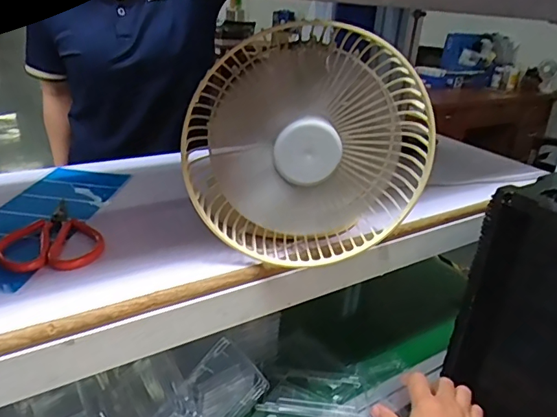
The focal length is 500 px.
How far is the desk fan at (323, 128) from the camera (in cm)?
42.2
